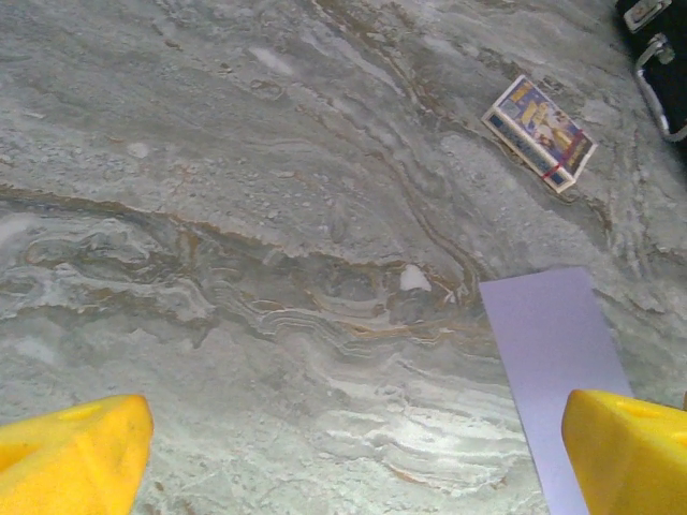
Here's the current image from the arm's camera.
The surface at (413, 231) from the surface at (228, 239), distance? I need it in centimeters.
~12.0 cm

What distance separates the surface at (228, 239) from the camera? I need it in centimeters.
~23.7 cm

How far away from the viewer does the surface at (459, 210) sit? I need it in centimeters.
~30.2 cm

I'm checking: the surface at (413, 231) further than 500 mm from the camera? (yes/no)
No

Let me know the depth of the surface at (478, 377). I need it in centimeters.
~26.0 cm

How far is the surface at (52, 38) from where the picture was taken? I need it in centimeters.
~24.4 cm

